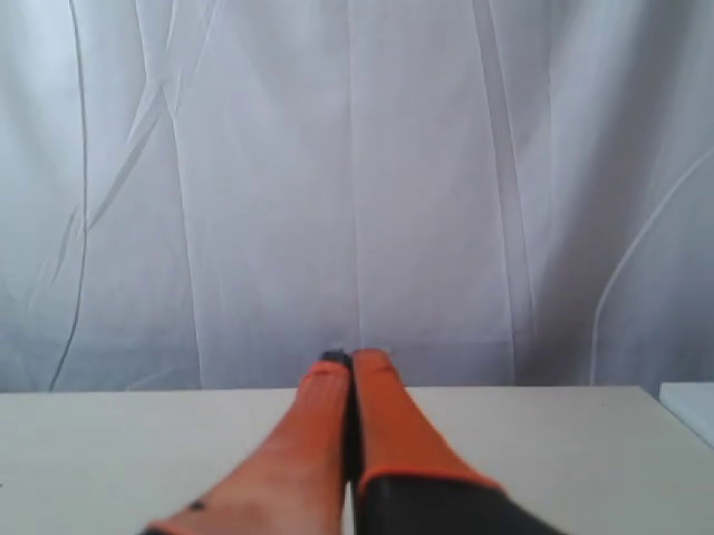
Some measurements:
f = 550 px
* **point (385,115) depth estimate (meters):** 0.736
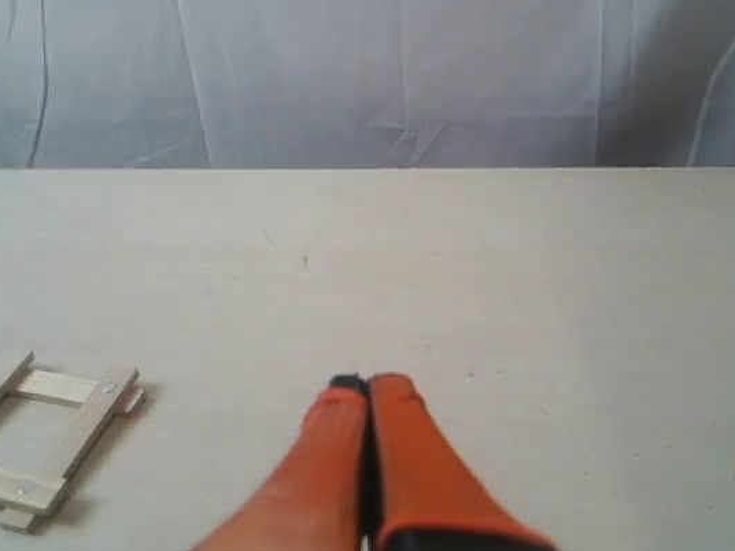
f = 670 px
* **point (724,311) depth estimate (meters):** 0.482
